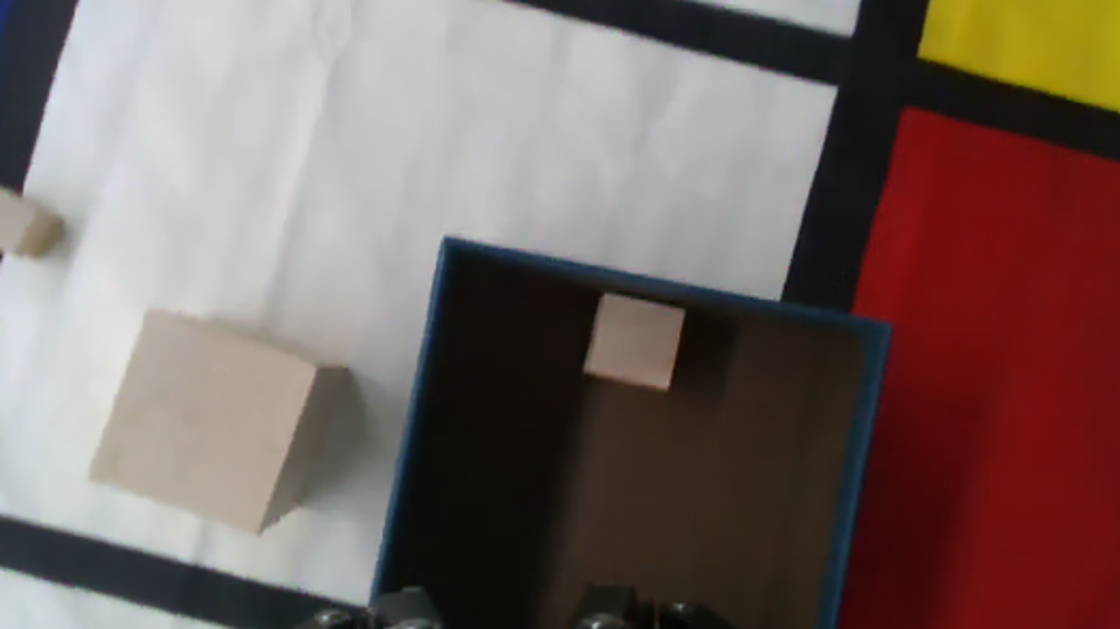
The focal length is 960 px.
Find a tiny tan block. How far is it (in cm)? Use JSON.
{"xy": [16, 219], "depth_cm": 35.6}
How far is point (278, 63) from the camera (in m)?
0.376
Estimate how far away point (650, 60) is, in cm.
37.9
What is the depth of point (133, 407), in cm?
31.5
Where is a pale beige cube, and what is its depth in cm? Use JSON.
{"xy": [212, 420], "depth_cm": 31.5}
